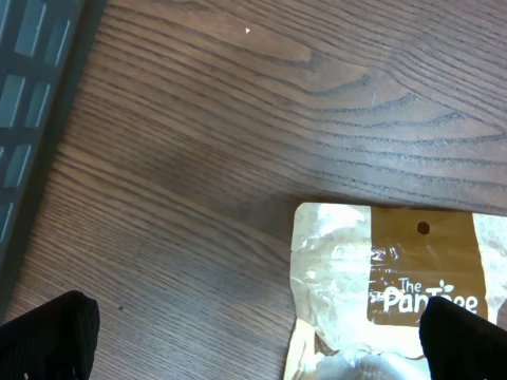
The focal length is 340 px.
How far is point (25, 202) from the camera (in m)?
0.224
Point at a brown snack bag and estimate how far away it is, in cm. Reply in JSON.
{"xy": [381, 258], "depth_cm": 18.8}
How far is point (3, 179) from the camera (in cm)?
18.4
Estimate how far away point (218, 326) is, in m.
0.249
